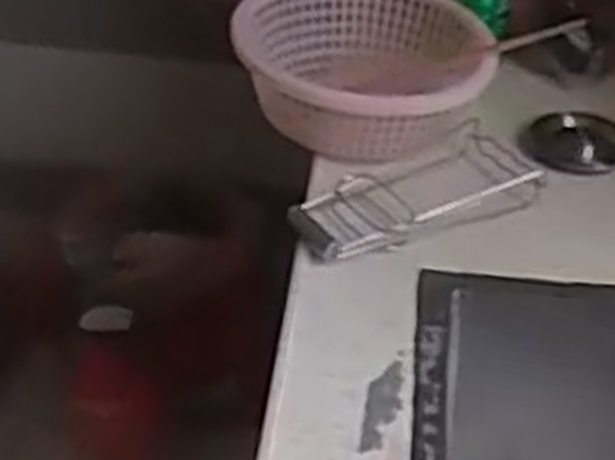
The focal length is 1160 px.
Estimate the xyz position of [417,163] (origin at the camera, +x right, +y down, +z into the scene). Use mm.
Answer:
(84, -51, 883)

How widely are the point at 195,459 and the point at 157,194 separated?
1.217ft

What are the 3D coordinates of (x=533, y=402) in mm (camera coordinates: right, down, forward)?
(166, 127, 844)

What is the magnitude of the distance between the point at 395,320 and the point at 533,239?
0.137 metres

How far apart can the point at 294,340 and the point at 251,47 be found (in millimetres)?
250

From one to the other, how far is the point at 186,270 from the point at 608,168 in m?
0.815

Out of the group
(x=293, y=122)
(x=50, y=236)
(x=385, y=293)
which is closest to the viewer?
(x=385, y=293)

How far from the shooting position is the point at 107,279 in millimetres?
1464

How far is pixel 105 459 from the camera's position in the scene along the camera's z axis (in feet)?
5.525

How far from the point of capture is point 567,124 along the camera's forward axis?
91.1cm

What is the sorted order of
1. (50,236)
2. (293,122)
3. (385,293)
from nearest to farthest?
(385,293)
(293,122)
(50,236)

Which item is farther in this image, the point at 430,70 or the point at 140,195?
the point at 140,195

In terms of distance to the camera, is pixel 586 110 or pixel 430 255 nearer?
pixel 430 255

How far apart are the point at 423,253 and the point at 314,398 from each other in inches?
5.77

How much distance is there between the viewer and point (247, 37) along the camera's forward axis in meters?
0.858

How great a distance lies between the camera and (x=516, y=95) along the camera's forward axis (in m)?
0.964

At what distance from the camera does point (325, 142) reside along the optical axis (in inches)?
33.88

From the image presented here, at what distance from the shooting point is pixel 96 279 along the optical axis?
147.5 centimetres

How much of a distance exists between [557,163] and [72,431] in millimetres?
1037

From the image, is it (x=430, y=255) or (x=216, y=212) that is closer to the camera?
(x=430, y=255)

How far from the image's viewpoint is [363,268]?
78.8 centimetres

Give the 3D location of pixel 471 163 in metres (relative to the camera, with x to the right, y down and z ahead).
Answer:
(0.125, -0.051, 0.883)

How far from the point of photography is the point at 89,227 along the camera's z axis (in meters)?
1.481
